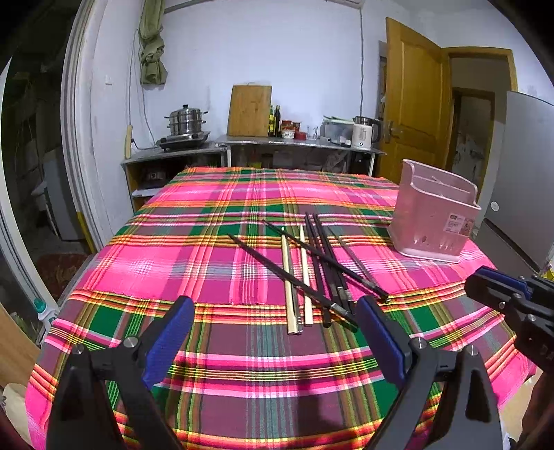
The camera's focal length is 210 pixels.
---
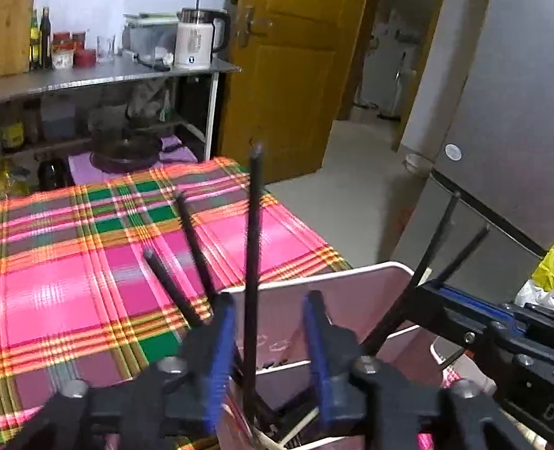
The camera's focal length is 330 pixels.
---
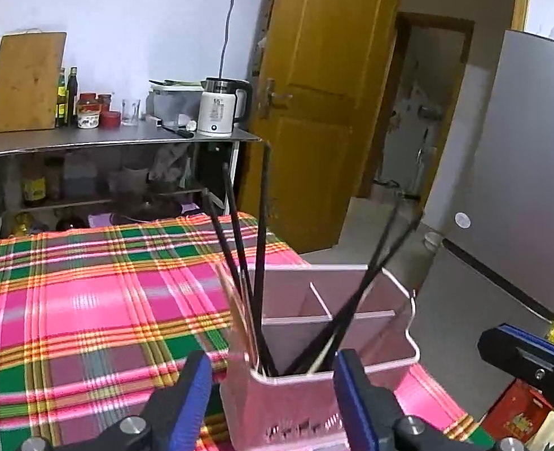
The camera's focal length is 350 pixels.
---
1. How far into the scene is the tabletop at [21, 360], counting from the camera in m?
Depth: 0.27 meters.
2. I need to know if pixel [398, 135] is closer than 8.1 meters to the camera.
yep
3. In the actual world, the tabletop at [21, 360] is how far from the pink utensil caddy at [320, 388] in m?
~0.30 meters
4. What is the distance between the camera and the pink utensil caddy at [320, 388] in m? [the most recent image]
Roughly 0.23 meters.
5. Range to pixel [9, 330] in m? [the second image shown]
Roughly 0.24 meters from the viewpoint.
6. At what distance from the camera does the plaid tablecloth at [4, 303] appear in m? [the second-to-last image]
Roughly 0.26 meters from the viewpoint.
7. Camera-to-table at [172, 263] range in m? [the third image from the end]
I'd say 0.26 meters.
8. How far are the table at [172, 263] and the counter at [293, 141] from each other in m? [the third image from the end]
1.29 meters
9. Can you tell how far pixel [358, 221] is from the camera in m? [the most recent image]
Close to 2.85 meters.
